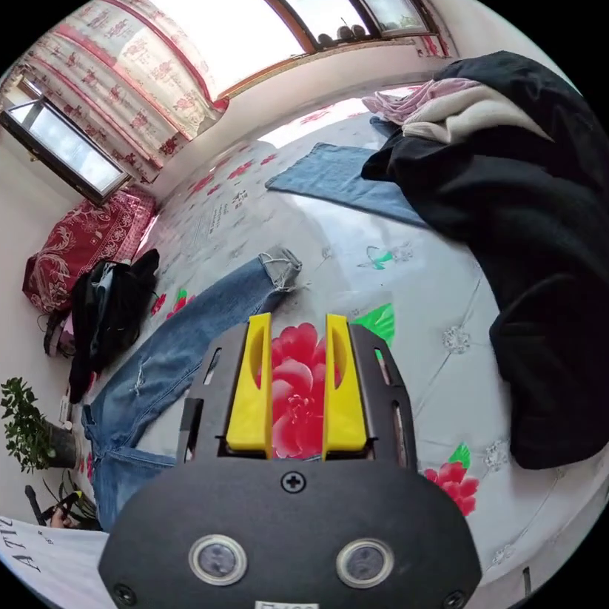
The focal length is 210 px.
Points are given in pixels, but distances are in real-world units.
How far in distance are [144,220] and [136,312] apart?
1175 mm

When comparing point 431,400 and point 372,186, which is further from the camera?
point 372,186

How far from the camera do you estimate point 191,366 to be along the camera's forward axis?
13.78 inches

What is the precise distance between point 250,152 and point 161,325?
1.06 meters

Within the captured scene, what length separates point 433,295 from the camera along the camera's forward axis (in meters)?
0.24

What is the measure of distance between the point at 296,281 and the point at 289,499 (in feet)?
1.07

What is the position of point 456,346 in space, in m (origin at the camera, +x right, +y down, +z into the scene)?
(0.176, 0.044, 0.202)

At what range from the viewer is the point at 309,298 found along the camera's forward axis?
1.053 feet

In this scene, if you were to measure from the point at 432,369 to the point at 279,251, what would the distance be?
0.31 metres

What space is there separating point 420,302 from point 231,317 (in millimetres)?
312

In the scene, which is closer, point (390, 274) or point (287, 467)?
point (287, 467)

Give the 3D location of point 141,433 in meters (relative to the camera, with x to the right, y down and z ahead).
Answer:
(-0.372, 0.292, 0.323)

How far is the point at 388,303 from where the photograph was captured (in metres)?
0.27

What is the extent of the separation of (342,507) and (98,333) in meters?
0.78

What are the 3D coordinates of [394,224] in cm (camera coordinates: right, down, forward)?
(15.3, -13.7, 32.7)

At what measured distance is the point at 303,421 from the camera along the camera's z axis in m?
0.23

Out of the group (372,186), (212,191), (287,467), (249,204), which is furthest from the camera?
(212,191)

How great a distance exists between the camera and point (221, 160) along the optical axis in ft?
3.83

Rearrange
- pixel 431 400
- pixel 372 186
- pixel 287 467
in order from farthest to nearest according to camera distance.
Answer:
pixel 372 186, pixel 431 400, pixel 287 467

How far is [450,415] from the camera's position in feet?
0.56

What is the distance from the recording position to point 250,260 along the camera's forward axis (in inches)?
16.03

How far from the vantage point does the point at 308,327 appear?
29.6 cm

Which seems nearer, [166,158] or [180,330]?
[180,330]
